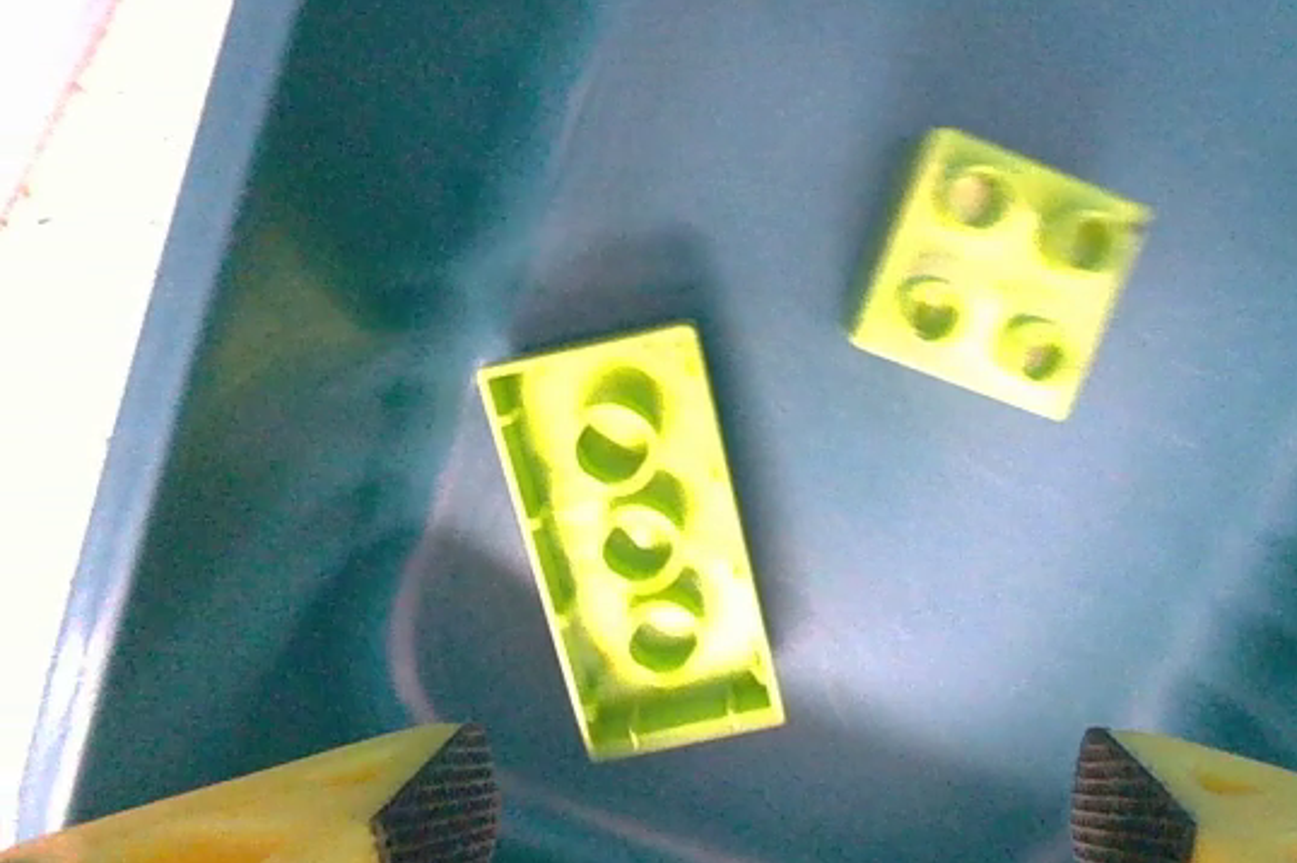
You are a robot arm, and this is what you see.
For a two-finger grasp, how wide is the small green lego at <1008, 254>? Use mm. 33mm
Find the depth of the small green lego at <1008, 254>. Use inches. 5.0in
